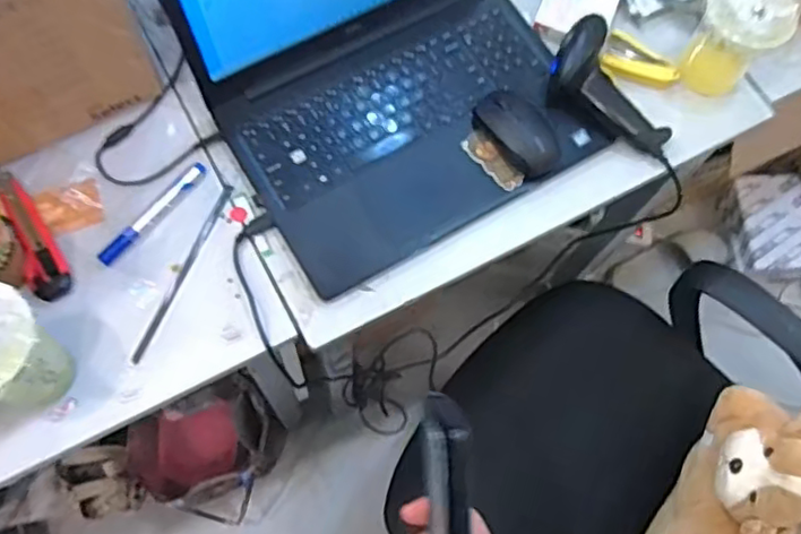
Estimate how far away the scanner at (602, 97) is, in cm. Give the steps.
Opposite edges: (578, 20), (660, 158)
True size across the view: about 17.5 cm
Size in the image = sqrt((660 - 578)^2 + (158 - 20)^2) = 161 px
Focal length: about 710 px
Distance from the camera = focal length * true size / size in the image = 710 * 17.5 / 161 = 77.2 cm
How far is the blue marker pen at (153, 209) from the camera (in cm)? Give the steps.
Opposite edges: (100, 263), (205, 167)
True size across the view: about 14.8 cm
Size in the image = sqrt((205 - 100)^2 + (263 - 167)^2) = 142 px
Distance from the camera = focal length * true size / size in the image = 710 * 14.8 / 142 = 74.0 cm
